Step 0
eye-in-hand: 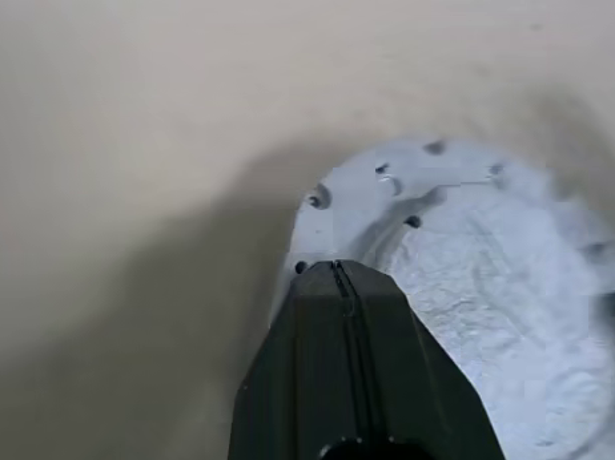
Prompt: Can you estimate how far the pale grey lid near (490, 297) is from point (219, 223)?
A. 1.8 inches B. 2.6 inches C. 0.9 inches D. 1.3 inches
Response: B. 2.6 inches

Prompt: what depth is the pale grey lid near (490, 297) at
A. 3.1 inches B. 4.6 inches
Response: B. 4.6 inches

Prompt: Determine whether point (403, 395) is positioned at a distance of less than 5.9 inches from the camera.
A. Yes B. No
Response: A. Yes

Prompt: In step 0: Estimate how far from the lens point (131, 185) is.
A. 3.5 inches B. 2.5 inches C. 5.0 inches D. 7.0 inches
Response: C. 5.0 inches

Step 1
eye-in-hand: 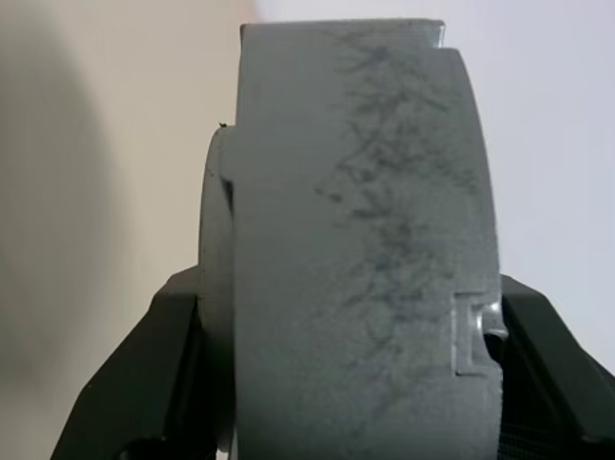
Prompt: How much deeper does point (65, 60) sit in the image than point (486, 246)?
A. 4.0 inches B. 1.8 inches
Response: A. 4.0 inches

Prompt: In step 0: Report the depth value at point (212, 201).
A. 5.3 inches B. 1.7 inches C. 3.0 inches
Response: A. 5.3 inches

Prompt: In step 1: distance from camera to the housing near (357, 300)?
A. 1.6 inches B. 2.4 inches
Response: B. 2.4 inches

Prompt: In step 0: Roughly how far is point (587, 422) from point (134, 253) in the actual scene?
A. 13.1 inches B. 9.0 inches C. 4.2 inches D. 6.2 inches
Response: C. 4.2 inches

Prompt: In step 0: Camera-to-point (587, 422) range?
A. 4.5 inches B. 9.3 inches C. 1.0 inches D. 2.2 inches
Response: A. 4.5 inches

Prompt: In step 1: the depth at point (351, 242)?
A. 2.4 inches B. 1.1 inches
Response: A. 2.4 inches

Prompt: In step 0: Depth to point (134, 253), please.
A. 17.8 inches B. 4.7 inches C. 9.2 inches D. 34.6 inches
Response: B. 4.7 inches

